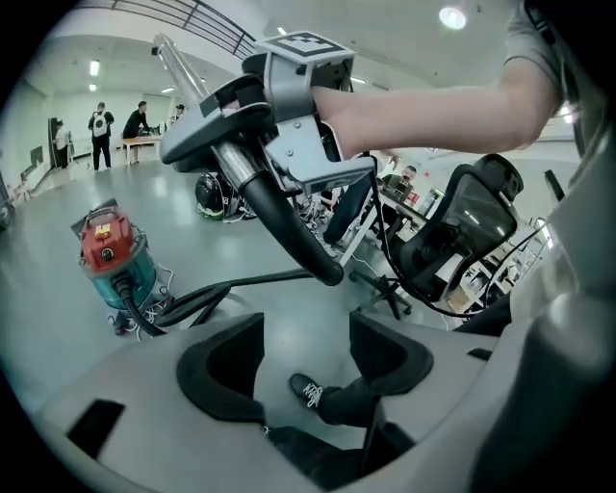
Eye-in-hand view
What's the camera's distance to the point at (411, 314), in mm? 1167
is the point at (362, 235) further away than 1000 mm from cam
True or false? True
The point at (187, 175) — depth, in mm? 1844
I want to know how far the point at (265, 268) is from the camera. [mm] 1031
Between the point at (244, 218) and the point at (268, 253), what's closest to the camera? point at (268, 253)
